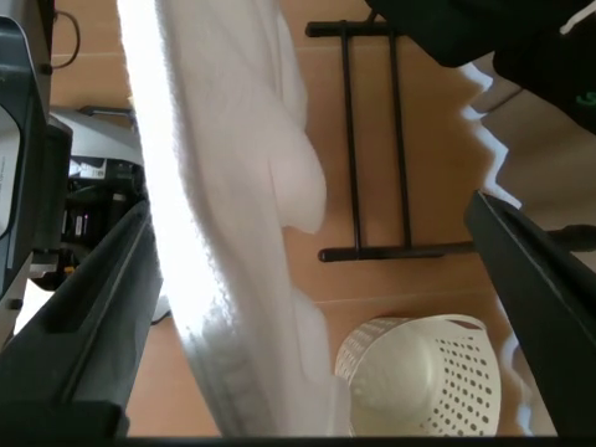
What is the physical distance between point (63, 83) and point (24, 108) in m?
1.057

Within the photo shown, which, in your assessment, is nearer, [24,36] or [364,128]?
[24,36]

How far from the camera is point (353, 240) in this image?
1.278 m

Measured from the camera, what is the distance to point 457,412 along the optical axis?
1.078m

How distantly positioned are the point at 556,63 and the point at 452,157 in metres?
0.779

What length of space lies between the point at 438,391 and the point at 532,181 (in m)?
0.677

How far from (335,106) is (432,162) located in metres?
0.368

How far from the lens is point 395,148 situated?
132.7cm

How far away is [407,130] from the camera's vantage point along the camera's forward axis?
52.62 inches

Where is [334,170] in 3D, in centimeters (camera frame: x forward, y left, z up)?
(129.4, -11.7, 16.8)

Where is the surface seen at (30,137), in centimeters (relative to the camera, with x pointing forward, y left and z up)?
(36.8, 24.8, 8.0)

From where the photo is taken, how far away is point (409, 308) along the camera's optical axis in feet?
4.190

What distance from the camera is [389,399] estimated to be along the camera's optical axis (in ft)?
3.915

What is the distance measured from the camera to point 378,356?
120.8 cm

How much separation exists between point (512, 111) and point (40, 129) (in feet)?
3.863

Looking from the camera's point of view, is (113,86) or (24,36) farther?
(113,86)

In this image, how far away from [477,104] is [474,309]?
66.0 centimetres

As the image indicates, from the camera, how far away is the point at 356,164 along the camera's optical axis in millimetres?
1307

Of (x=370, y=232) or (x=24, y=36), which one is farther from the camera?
(x=370, y=232)

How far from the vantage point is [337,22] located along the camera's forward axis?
1.333 m

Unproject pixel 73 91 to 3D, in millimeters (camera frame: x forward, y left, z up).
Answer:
(1248, 703, 415)
